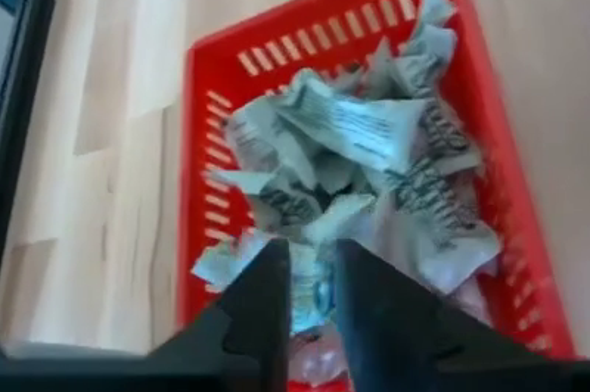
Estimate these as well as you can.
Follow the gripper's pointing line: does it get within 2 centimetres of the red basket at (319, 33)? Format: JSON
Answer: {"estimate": false}
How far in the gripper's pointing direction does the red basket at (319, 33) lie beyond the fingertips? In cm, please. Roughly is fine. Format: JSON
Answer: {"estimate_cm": 11}
